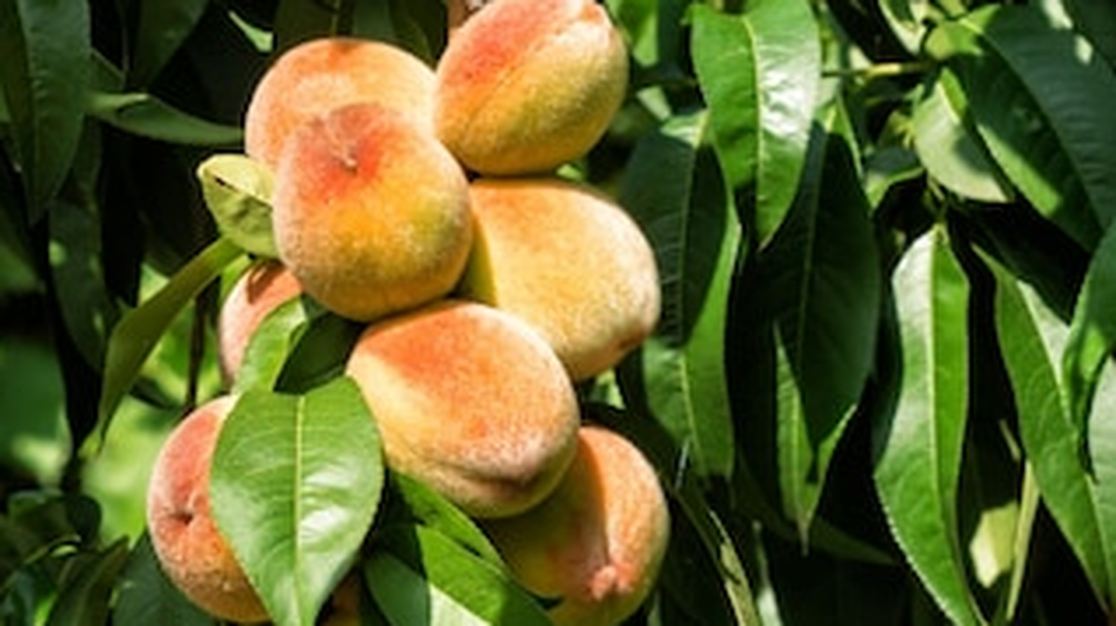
Does the camera see the spot at pixel 1037,260 from a shorter distance than the spot at pixel 599,267? (yes/no) Answer: no
Report the depth value at the peach @ 470,403. Tell me briefly. Answer: 39.6 inches.
What distance separates the cluster of peaches @ 446,414 from the camera? Answer in a sentence. Answer: It's about 39.6 inches away.
